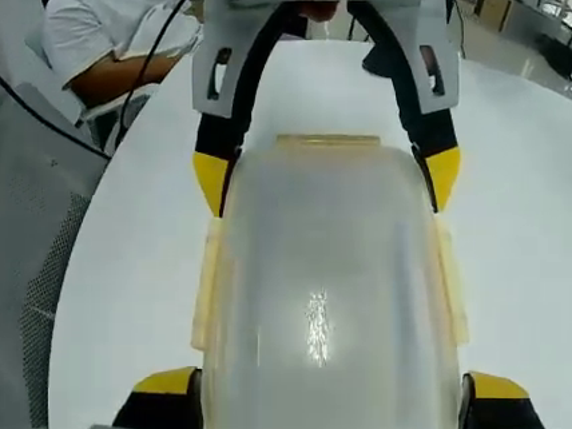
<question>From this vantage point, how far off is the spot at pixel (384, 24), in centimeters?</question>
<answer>Around 9.6 cm.</answer>
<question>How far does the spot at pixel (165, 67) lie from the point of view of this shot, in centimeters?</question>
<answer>Around 58.6 cm.</answer>
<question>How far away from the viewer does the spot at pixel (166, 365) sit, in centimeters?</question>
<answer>Around 16.7 cm.</answer>
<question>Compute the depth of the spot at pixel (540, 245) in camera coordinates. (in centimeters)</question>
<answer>Around 18.4 cm.</answer>
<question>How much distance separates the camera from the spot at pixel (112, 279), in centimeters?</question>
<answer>Around 20.8 cm.</answer>
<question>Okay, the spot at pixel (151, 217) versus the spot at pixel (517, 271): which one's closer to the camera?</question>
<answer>The spot at pixel (517, 271).</answer>
